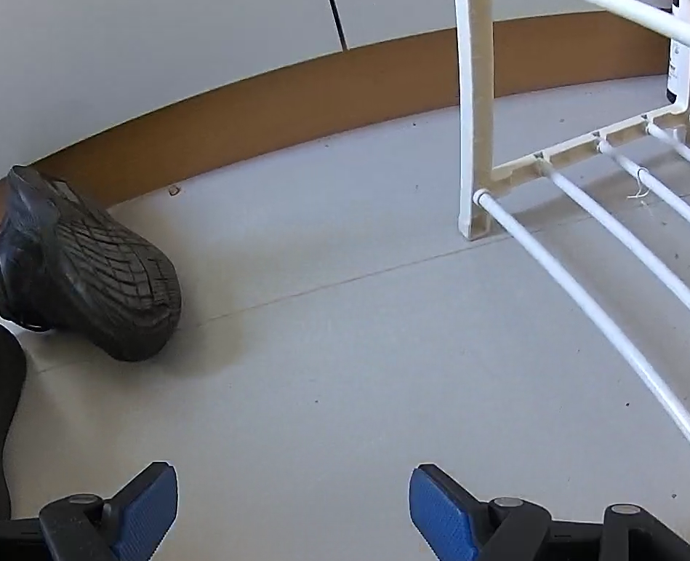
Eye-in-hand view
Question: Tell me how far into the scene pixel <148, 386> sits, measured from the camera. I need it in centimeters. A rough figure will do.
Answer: 36 cm

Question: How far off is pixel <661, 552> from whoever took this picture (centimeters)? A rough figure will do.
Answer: 7 cm

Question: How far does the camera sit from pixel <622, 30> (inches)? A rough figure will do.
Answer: 20 in

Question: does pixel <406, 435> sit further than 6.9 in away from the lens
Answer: yep

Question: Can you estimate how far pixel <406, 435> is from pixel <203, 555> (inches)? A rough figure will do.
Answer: 5 in

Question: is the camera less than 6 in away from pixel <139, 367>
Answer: nope

